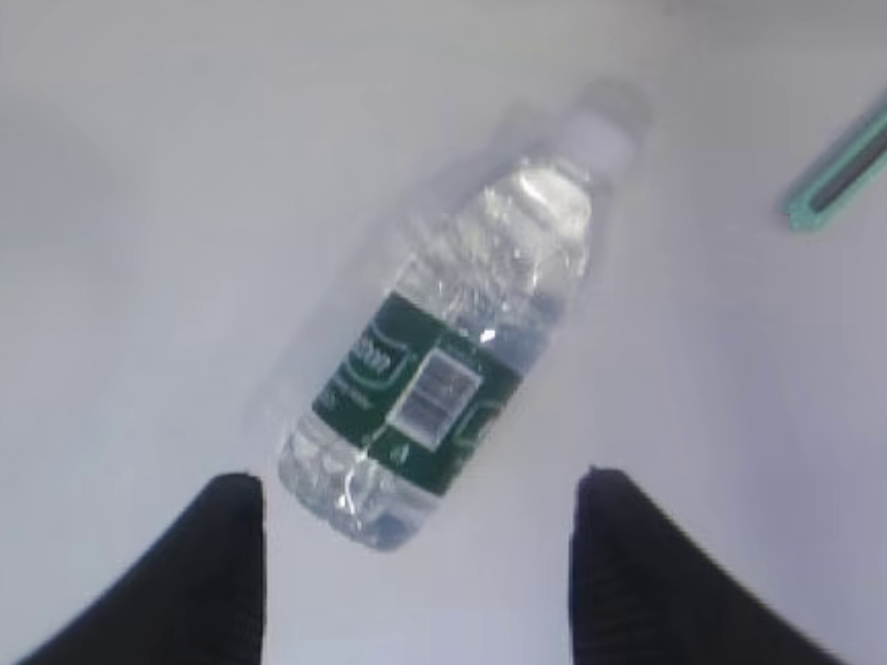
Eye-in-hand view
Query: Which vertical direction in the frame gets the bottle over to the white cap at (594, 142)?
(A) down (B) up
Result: B
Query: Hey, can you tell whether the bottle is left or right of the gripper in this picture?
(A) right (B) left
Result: A
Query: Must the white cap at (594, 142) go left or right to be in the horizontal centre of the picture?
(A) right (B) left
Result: B
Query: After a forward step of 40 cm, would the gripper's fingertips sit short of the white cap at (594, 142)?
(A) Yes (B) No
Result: B
